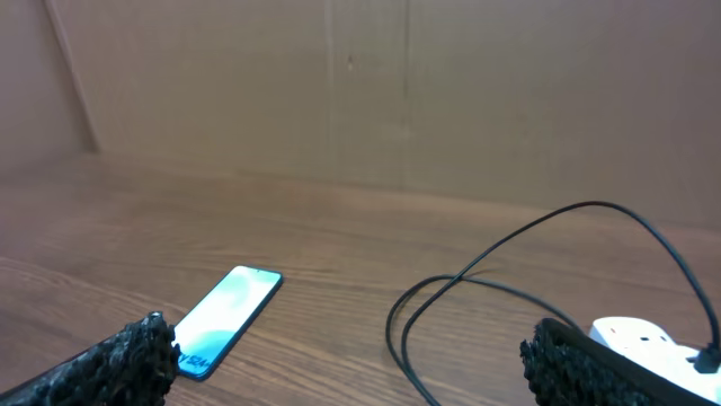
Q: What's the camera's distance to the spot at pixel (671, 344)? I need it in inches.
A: 13.2 in
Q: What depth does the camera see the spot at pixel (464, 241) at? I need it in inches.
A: 21.0 in
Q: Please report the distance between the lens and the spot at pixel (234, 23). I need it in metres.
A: 0.671 m
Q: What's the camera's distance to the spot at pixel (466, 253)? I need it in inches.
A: 20.0 in
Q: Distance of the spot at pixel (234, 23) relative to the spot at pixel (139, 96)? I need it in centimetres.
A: 33.0 cm
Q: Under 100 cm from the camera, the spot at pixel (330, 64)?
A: yes
